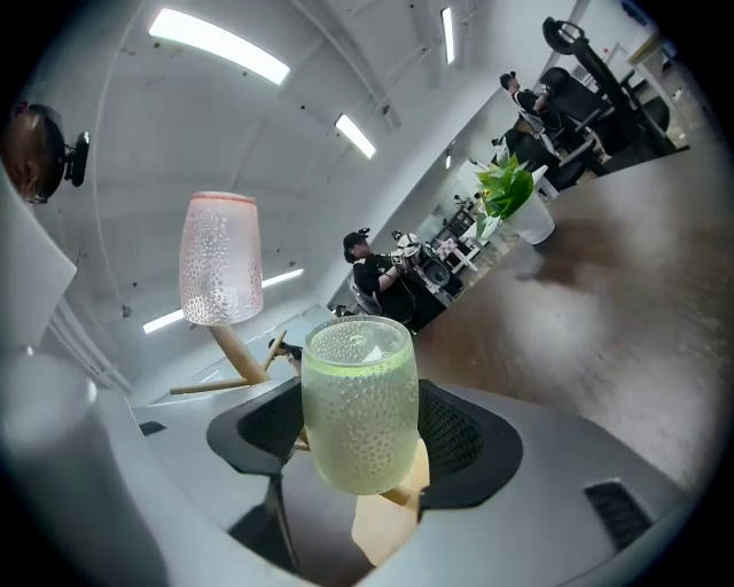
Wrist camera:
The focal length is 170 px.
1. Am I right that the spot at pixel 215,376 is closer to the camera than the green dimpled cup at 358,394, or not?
nope
